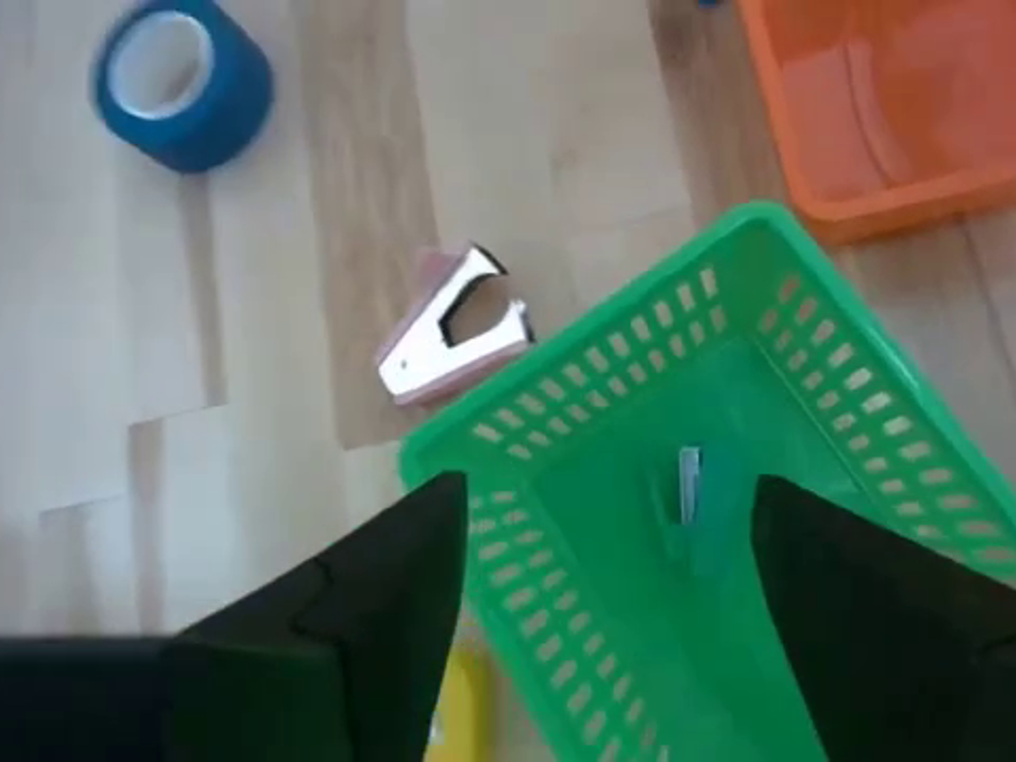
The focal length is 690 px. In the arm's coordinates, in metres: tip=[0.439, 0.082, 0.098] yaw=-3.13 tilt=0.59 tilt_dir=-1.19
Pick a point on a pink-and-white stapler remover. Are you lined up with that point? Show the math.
Pink-and-white stapler remover: at (424, 356)
Spot straight below the gripper: (663, 509)
Offset right in the image: about -0.074 m
Offset up in the image: about 0.048 m
Image right, in the arm's axes = (cos(yaw), sin(yaw)) = (cos(-3.13), sin(-3.13)) = (-1.000, -0.012)
Image up, in the arm's axes = (-sin(yaw), cos(yaw)) = (0.012, -1.000)
Move = offset right * image right + offset up * image up = -0.074 * (-1.000, -0.012) + 0.048 * (0.012, -1.000) = (0.075, -0.047) m
Goal = tip + move = (0.439, 0.082) + (0.075, -0.047) = (0.514, 0.035) m
Length of the move = sqrt(0.075^2 + (-0.047)^2) = 0.089 m
Lined up (within 0.02 m)? 0.089 >= 0.02, so no
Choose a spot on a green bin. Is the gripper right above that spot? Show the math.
Green bin: at (716, 487)
Spot straight below the gripper: (663, 509)
Offset right in the image: about 0.015 m
Offset up in the image: about 0.006 m
Image right, in the arm's axes = (cos(yaw), sin(yaw)) = (cos(-3.13), sin(-3.13)) = (-1.000, -0.012)
Image up, in the arm's axes = (-sin(yaw), cos(yaw)) = (0.012, -1.000)
Move = offset right * image right + offset up * image up = 0.015 * (-1.000, -0.012) + 0.006 * (0.012, -1.000) = (-0.015, -0.006) m
Goal = tip + move = (0.439, 0.082) + (-0.015, -0.006) = (0.424, 0.076) m
Length of the move = sqrt((-0.015)^2 + (-0.006)^2) = 0.016 m
Lined up (within 0.02 m)? 0.016 < 0.02, so yes
